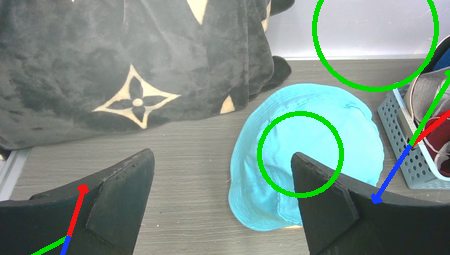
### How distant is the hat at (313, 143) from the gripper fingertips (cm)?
12.9

